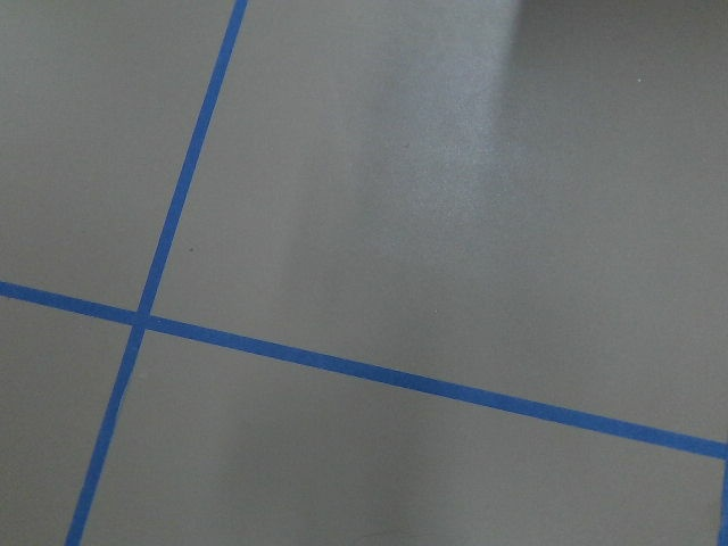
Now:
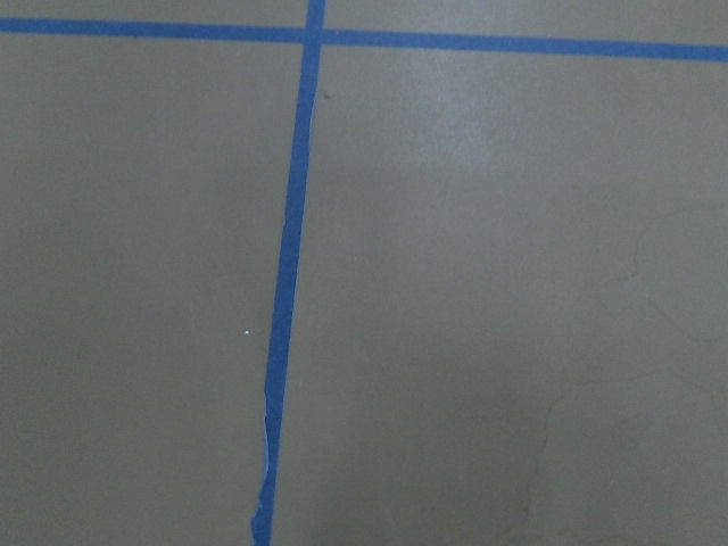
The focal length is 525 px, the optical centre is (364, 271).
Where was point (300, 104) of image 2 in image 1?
[118, 381]
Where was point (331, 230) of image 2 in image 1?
[118, 494]
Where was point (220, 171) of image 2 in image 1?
[48, 428]
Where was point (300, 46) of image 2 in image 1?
[129, 327]
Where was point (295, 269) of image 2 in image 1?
[85, 521]
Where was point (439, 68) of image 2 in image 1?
[230, 369]
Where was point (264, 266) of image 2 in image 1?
[63, 515]
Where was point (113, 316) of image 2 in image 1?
out of view
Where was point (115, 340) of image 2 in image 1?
out of view
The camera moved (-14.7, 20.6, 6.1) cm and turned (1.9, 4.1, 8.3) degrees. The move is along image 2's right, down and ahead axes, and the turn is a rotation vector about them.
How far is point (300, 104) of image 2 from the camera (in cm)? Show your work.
In image 1: (118, 381)
Lens distortion: small
Corrected for the turn = (118, 381) rotated by (-1.9, -4.1, -8.3) degrees = (89, 442)
Parallax in y = 442 − 104 = 338 px
Pixels from centre = 442 − 271 = 171 px
Depth = (focal length × move down − pixels from centre × move ahead) / parallax = (525 × 20.6 − 171 × 6.1) / 338 = (10815 − 1043.1) / 338 = 9771.9 / 338 = 28.9 cm
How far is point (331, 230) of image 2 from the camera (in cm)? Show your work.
In image 1: (118, 494)
Lens distortion: small
Corrected for the turn = (118, 494) rotated by (-1.9, -4.1, -8.3) degrees = (105, 561)
Parallax in y = 561 − 230 = 331 px
Pixels from centre = 561 − 271 = 290 px
Depth = (focal length × move down − pixels from centre × move ahead) / parallax = (525 × 20.6 − 290 × 6.1) / 331 = (10815 − 1769) / 331 = 9046 / 331 = 27.3 cm
